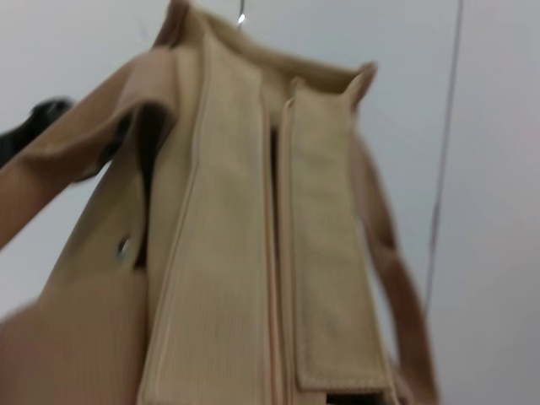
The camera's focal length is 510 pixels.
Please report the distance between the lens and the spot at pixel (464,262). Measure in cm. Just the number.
62.0
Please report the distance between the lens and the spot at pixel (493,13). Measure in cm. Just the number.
63.3
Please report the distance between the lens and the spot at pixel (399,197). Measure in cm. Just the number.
64.8
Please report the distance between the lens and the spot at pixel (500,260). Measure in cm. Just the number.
59.3
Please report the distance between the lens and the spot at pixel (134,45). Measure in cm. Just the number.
73.1
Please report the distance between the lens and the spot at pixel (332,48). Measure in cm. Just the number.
67.0
